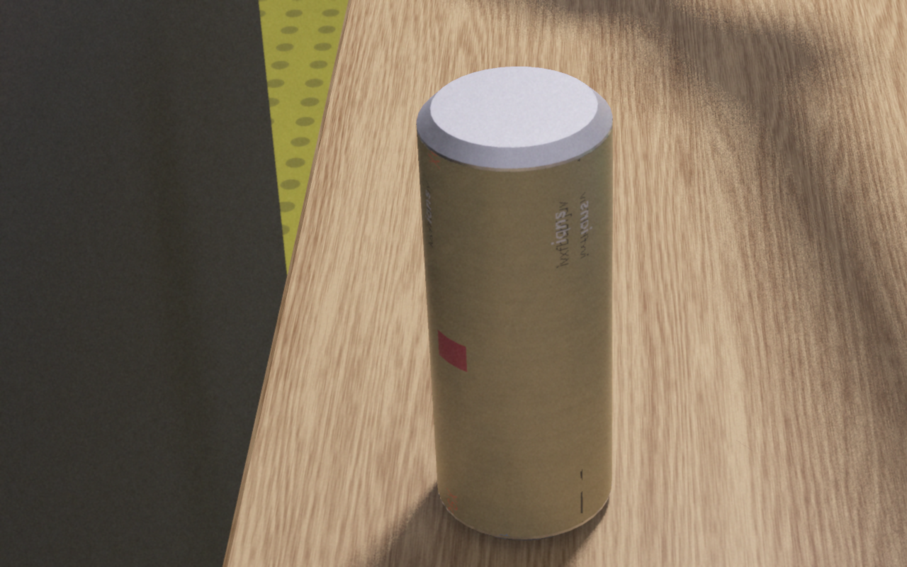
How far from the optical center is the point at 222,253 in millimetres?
1273

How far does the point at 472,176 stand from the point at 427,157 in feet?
0.054

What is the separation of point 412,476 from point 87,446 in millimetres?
340

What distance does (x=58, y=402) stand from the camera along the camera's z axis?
883mm

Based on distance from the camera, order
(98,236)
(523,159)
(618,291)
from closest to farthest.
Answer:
(523,159)
(618,291)
(98,236)

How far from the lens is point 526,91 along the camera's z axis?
0.555m

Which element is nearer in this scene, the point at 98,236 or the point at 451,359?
the point at 451,359

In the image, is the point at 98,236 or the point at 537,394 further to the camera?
the point at 98,236

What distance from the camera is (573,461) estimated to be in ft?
1.927

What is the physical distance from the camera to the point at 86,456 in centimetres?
93.2

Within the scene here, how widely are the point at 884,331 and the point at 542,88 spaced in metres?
0.190

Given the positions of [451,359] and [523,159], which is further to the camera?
[451,359]

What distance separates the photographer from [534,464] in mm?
583

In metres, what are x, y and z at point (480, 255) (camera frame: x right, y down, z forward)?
(0.007, -0.007, 0.546)

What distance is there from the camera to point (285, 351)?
690 millimetres

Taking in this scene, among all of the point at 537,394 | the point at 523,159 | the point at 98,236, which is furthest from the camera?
the point at 98,236

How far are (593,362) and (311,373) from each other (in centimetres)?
13.6

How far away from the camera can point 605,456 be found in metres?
0.600

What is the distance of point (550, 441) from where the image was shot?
58.0 centimetres

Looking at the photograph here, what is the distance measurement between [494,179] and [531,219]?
0.051 ft

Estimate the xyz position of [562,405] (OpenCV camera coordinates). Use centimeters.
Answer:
(3.1, 3.4, 57.4)

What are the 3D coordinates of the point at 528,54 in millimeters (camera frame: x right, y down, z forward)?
(32, -97, 863)

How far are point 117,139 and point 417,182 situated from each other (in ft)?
0.869
